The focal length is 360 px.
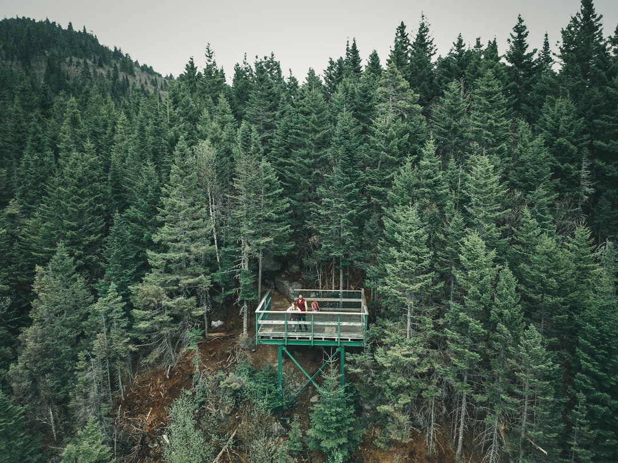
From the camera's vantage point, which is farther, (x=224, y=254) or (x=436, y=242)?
(x=224, y=254)

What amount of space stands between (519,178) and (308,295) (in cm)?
1604

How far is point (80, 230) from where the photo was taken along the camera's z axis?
1097 inches

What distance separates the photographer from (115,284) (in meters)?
24.1

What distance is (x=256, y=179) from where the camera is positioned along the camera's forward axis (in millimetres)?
23562

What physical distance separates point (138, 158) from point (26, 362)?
701 inches

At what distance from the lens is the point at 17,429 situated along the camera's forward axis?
20531 millimetres

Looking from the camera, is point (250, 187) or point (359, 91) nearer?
point (250, 187)

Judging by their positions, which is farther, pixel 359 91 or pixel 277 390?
pixel 359 91

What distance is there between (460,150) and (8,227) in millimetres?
37403

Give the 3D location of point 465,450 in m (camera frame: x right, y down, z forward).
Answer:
(7.75, 10.84, 17.67)

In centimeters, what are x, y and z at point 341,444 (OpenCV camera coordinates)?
(162, 1074, 1792)

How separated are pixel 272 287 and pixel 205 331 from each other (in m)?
5.72

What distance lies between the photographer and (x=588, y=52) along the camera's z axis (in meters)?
30.6

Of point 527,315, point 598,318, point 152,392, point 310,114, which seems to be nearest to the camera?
point 598,318

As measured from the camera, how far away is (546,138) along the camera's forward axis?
25750mm

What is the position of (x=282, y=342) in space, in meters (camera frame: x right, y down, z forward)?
(-1.47, 6.29, 20.17)

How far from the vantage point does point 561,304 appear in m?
16.1

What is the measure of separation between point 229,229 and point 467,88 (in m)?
26.3

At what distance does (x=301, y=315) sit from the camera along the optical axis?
20.5 m

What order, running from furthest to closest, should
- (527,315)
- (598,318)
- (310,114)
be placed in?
(310,114) → (527,315) → (598,318)

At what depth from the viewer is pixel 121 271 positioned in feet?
80.6

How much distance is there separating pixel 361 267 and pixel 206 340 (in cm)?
1173
